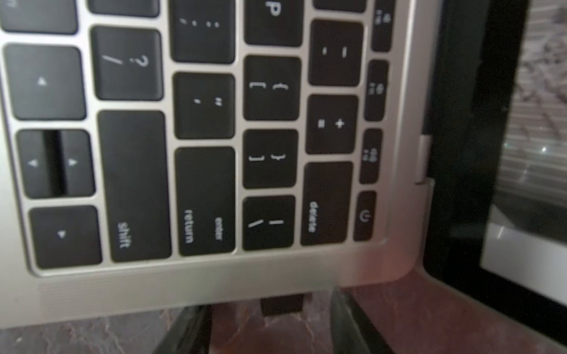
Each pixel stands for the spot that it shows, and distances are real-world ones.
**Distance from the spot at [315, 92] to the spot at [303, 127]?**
Estimated: 10 millimetres.

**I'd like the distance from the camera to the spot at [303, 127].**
The depth is 83 millimetres.

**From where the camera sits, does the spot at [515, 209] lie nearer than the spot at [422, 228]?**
yes

